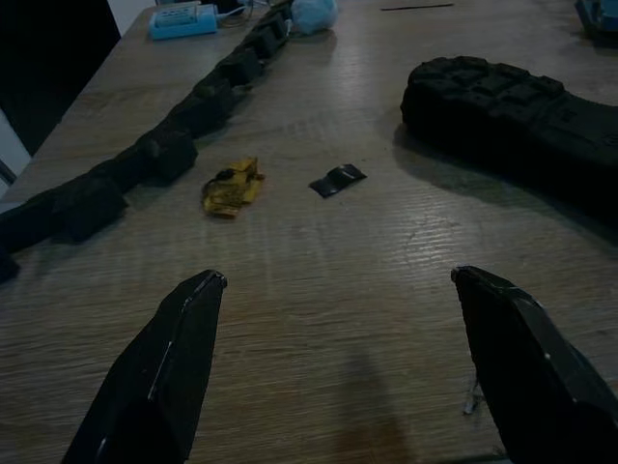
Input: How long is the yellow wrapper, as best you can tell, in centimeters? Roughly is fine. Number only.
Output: 5
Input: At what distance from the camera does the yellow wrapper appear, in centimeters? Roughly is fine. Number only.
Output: 25
